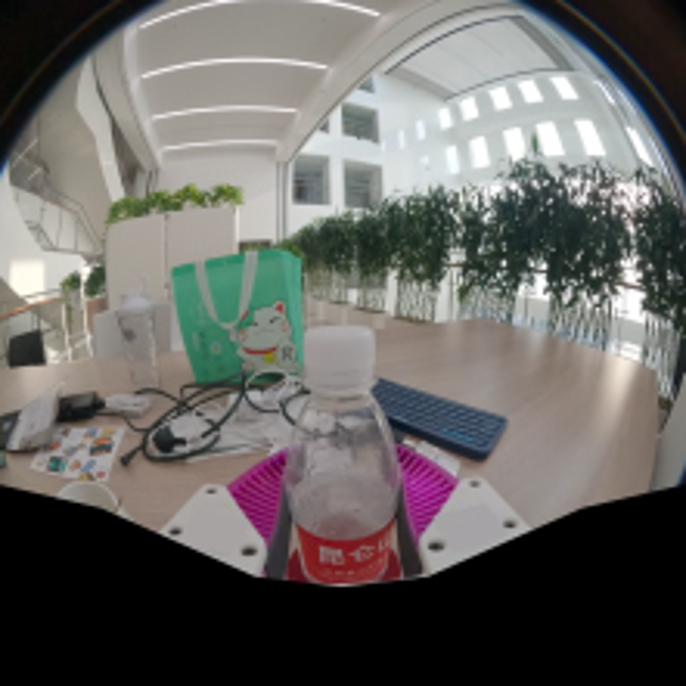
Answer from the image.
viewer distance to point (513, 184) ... 1.51 meters
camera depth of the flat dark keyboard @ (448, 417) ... 0.33 meters
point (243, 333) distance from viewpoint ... 0.49 meters
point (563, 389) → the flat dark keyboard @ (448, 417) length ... 0.31 meters
